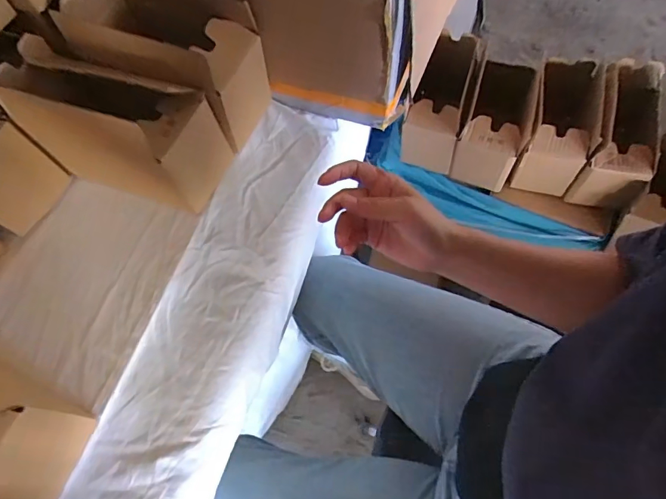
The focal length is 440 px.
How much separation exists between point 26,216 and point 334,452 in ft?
2.623

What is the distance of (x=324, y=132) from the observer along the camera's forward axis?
1.980 ft

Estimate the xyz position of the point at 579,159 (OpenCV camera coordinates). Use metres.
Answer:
(0.394, -0.143, 0.709)

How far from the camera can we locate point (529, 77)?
29.96 inches

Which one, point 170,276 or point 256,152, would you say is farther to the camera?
point 256,152

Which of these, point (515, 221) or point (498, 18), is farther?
point (498, 18)

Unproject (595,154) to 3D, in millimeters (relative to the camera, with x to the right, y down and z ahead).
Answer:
(401, -146, 679)

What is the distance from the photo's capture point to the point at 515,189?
2.652 ft

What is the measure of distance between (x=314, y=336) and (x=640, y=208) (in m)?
0.563

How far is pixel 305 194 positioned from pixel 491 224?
429 millimetres

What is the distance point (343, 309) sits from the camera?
0.647 meters

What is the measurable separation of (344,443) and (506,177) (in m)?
0.690

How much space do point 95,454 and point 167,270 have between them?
198 mm

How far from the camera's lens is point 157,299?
495mm

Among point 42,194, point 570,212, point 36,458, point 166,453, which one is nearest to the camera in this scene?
point 36,458

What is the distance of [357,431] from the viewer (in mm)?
1044

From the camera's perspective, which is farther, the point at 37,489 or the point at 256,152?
the point at 256,152

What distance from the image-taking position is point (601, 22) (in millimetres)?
1562

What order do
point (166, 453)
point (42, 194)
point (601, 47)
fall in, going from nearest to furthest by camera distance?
point (166, 453)
point (42, 194)
point (601, 47)

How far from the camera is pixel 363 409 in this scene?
1.063m

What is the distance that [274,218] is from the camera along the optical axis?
0.545 m

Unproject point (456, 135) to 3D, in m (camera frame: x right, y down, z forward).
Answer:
(0.201, -0.187, 0.726)

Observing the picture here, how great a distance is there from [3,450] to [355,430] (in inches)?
32.24
